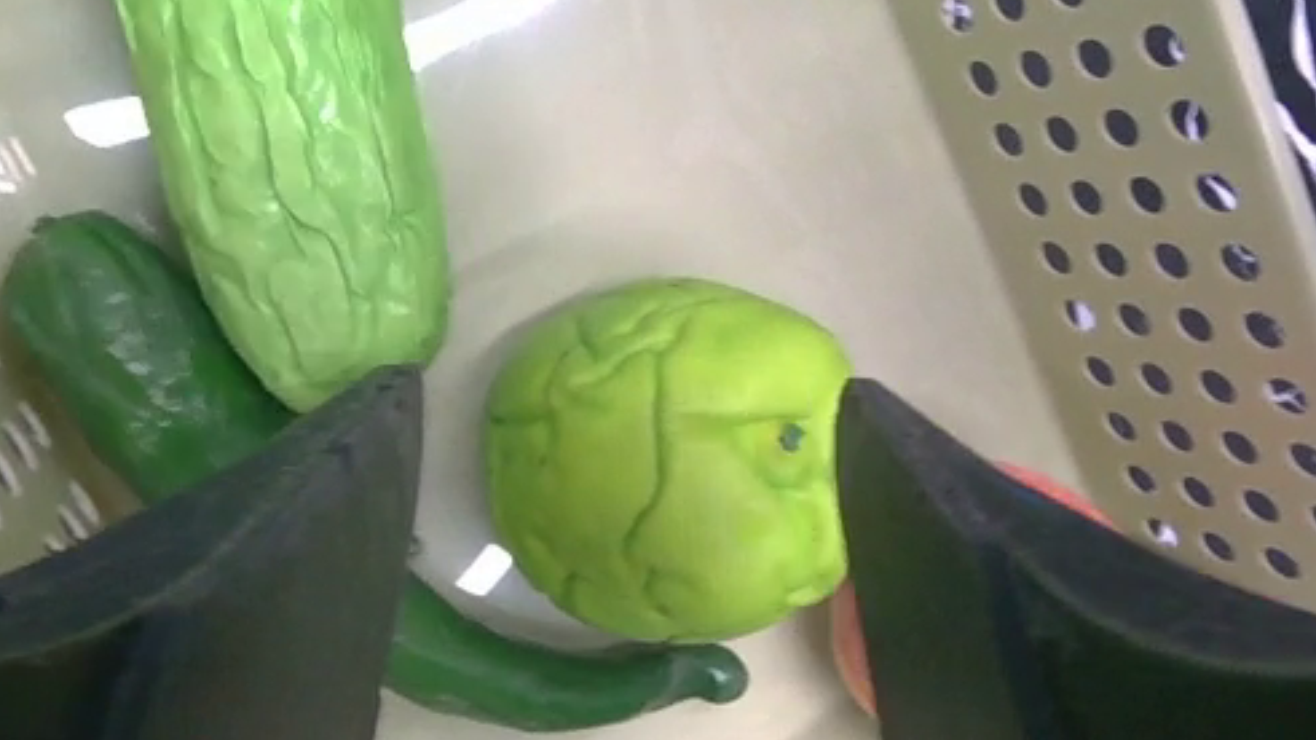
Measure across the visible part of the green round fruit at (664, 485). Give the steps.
True size ≈ 6.1 cm
Endpoints: (660, 642), (670, 278)
Size in pixels = sqrt((670 - 660)^2 + (642 - 278)^2) = 364 px
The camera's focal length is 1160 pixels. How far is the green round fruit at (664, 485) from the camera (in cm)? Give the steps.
Depth = focal length * true size / size in pixels = 1160 * 6.1 / 364 = 19.4 cm
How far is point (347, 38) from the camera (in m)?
0.174
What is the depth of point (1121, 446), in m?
0.271
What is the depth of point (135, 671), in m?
0.066
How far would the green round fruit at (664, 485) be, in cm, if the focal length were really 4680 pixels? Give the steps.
Depth = focal length * true size / size in pixels = 4680 * 6.1 / 364 = 78.4 cm
